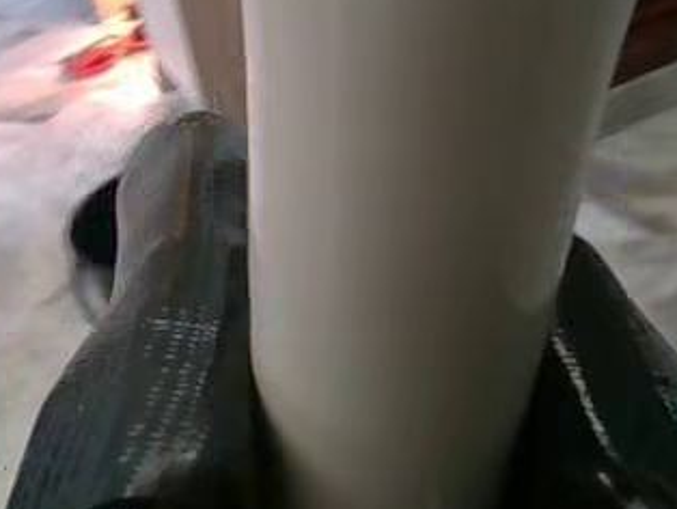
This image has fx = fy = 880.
From the viewpoint of this photo, the spot at (337, 462) is 6.3 centimeters away.
The segment joining the spot at (531, 344) and the spot at (563, 365) has a length of 0.3 centimeters.
Measured point to point, the spot at (496, 16) and the spot at (311, 400) are 3.1 centimeters apart.
Along the camera's viewing axis, the spot at (563, 365) is 6.2 centimeters out.
From where the picture was taken, the spot at (311, 400) is about 6.1 centimeters away.
The distance from the camera to the spot at (531, 344) comes out to 6.1 centimeters.
